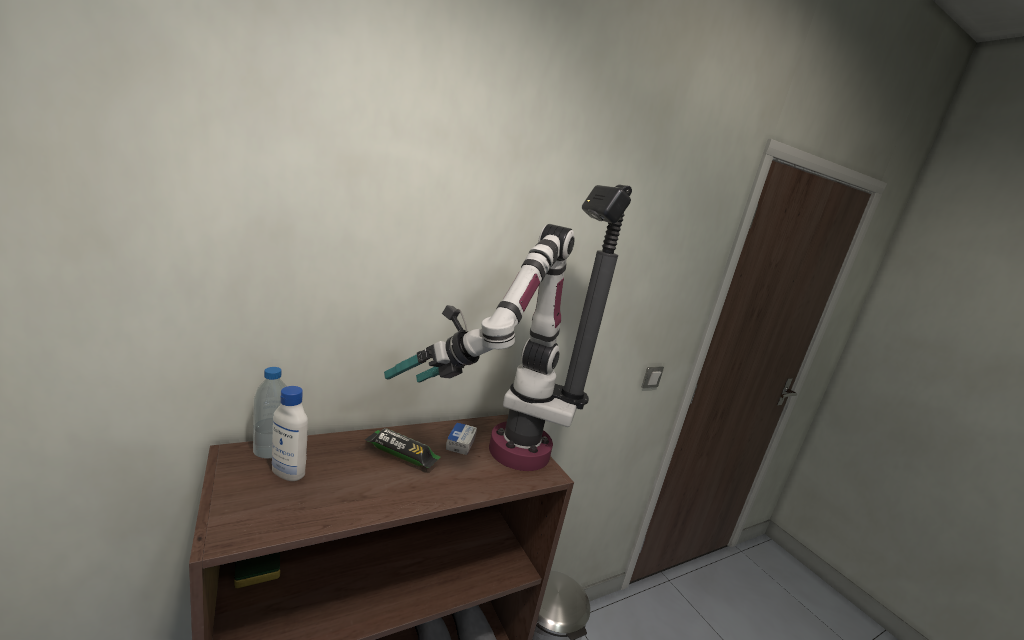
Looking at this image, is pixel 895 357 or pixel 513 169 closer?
pixel 513 169

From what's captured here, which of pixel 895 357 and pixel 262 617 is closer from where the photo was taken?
pixel 262 617

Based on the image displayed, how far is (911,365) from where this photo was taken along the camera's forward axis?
2.113 metres

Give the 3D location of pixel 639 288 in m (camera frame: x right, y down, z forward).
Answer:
(0.433, -0.107, 1.489)

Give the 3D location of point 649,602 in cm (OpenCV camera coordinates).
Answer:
(65.0, 133.5, 207.3)

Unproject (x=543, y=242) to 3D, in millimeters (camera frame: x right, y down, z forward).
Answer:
(66, -162, 917)

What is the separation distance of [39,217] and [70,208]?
0.150 feet

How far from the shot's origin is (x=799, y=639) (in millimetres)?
2031

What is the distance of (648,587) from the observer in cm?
215.4

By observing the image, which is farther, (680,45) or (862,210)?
(862,210)

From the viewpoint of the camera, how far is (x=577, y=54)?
43.46 inches

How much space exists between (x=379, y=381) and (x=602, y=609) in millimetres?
1611

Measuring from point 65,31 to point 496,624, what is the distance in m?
1.725

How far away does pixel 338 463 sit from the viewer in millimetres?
1026

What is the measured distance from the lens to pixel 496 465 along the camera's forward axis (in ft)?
3.705

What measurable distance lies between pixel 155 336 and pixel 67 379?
0.164 m

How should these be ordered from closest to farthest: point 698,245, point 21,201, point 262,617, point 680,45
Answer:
1. point 21,201
2. point 262,617
3. point 680,45
4. point 698,245

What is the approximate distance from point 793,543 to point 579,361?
2.381 meters

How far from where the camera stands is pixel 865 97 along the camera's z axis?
1.703 metres

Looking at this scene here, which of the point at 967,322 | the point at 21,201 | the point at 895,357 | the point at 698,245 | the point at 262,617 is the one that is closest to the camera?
the point at 21,201

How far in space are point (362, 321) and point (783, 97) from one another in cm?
155.7

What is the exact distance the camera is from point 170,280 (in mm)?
873

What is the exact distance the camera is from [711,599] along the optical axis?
7.071ft
